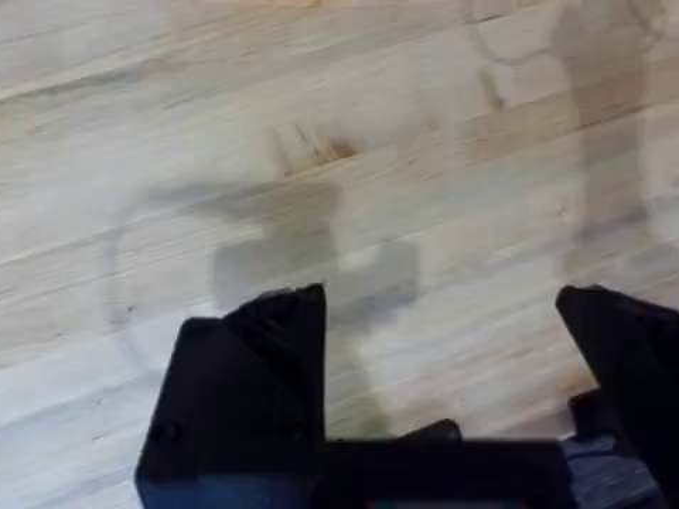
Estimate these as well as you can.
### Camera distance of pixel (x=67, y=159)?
around 46.2 centimeters

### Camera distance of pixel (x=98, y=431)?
around 47.8 centimeters

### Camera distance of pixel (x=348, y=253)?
around 51.4 centimeters

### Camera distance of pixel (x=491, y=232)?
around 53.9 centimeters

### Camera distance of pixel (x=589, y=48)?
around 54.9 centimeters

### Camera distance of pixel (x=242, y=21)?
around 48.5 centimeters

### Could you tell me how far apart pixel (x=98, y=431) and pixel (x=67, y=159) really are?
around 25.5 centimeters

